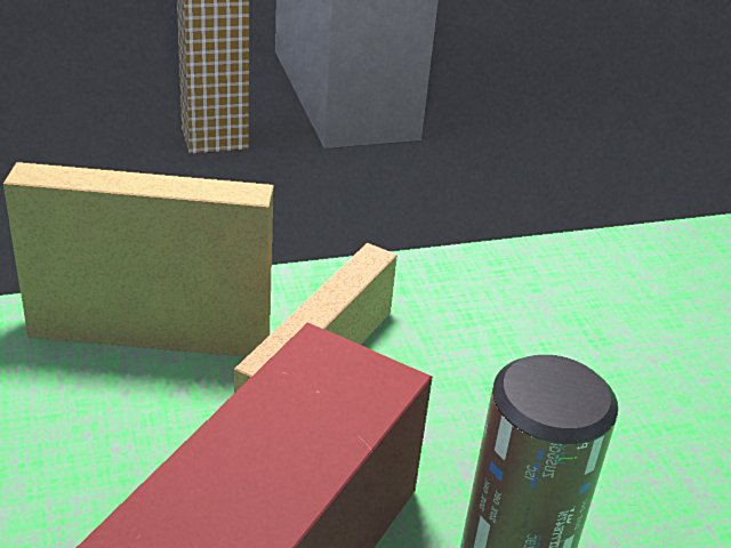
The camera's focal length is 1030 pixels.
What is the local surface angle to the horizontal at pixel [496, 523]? 90°.
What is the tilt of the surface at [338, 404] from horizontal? 0°.
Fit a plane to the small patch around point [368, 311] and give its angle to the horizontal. 90°.
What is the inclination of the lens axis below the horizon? 37°.
